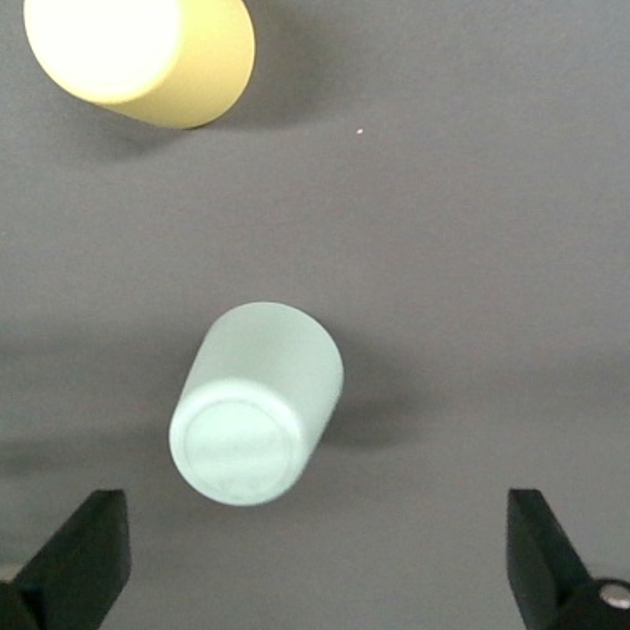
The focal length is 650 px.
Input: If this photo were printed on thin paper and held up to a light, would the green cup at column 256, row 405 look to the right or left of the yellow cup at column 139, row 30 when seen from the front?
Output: right
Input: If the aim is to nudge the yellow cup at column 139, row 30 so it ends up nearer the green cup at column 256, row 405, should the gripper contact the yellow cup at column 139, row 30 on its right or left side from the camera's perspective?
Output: left
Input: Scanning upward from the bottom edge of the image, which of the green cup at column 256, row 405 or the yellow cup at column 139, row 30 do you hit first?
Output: the green cup
